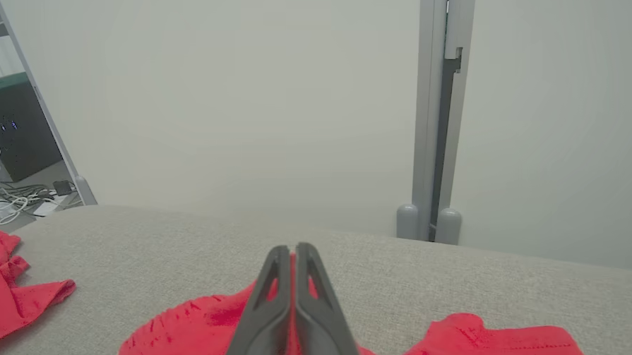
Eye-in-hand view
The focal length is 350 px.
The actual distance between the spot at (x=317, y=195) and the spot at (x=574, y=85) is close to 43.6 centimeters.
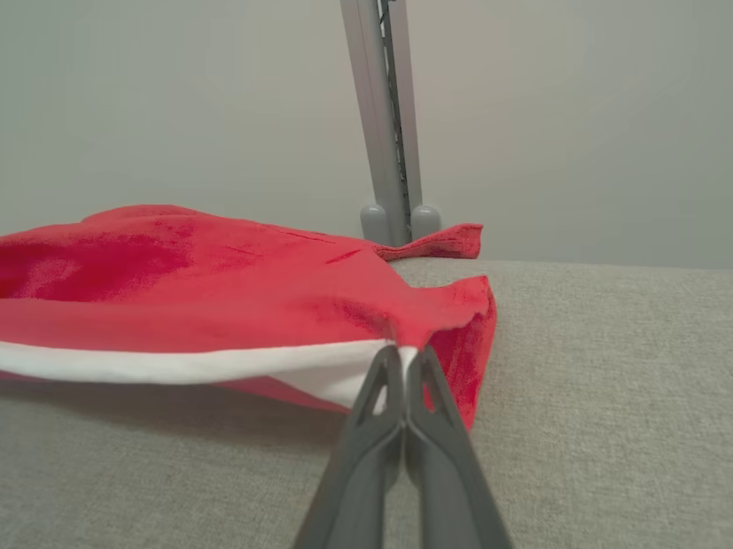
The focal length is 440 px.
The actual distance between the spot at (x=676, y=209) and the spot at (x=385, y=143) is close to 34.8 centimeters.
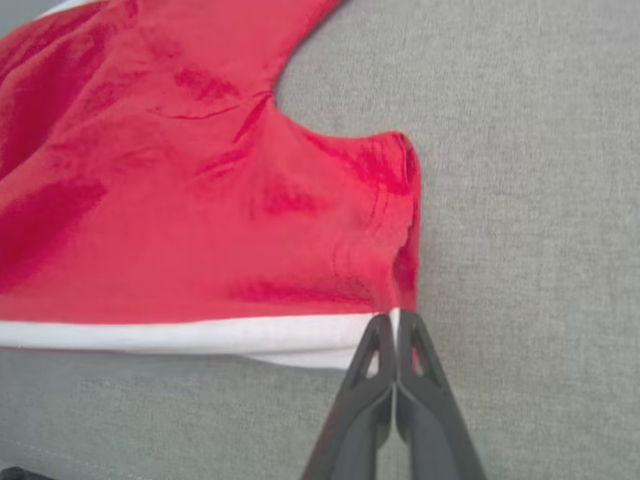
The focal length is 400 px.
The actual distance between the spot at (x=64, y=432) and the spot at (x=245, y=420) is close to 9.8 centimeters.
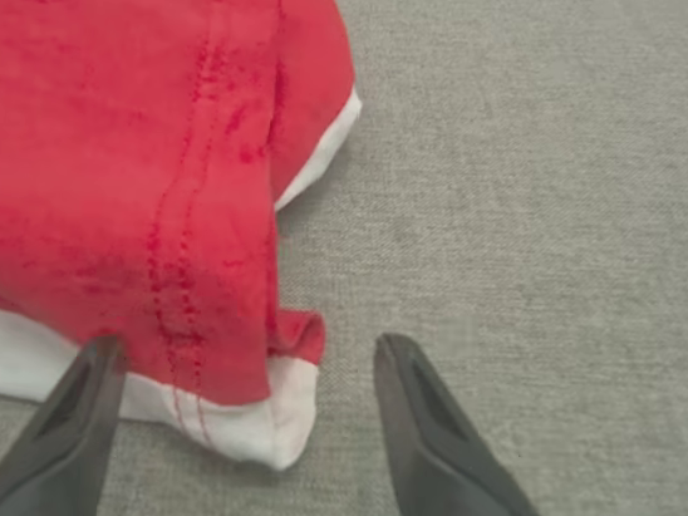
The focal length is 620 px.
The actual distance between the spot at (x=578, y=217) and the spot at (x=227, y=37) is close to 9.4 centimeters.
